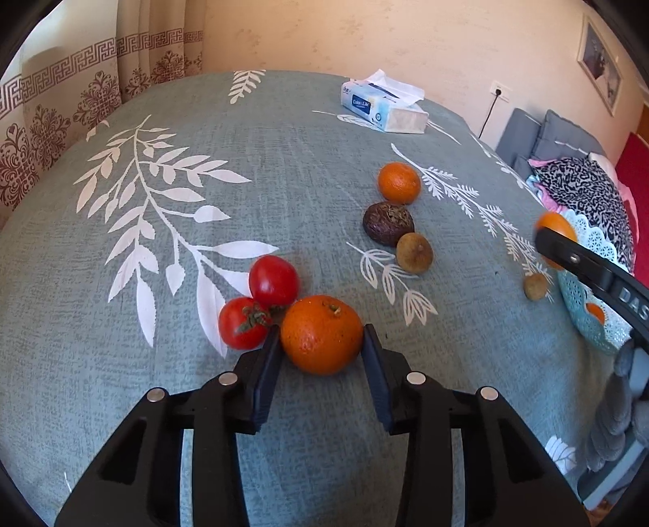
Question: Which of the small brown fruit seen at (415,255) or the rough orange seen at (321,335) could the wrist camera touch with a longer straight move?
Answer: the small brown fruit

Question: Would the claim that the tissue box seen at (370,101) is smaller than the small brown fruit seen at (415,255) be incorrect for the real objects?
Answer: yes

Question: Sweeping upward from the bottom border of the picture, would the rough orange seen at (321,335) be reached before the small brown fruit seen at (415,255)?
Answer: yes

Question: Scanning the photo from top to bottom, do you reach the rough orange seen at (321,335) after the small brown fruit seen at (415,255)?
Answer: yes

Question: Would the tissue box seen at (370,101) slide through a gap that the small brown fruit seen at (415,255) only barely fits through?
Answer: no

